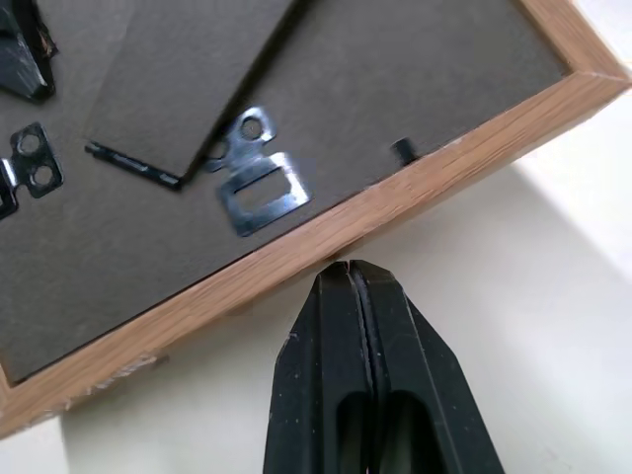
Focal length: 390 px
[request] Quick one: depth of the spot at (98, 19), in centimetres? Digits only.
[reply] 12.2
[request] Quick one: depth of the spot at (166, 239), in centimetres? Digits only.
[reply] 10.2
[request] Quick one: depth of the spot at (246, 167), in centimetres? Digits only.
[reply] 10.4
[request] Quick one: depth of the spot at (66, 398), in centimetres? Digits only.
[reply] 9.3
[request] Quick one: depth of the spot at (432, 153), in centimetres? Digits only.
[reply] 9.4
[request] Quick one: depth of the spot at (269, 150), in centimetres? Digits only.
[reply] 10.4
